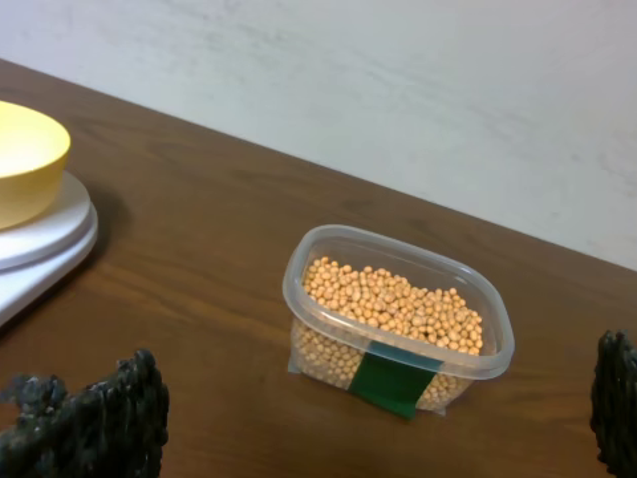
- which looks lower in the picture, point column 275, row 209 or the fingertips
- The fingertips are lower in the picture.
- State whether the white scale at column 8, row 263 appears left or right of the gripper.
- My answer: left.
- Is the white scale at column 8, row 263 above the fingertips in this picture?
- Yes.
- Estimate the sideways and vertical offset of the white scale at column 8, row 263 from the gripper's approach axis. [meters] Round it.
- Move 0.22 m to the left and 0.05 m down.
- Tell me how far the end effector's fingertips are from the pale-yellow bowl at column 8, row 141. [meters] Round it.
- Approximately 0.36 m.
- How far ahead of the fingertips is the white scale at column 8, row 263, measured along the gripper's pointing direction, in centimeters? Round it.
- About 16 cm, forward only.
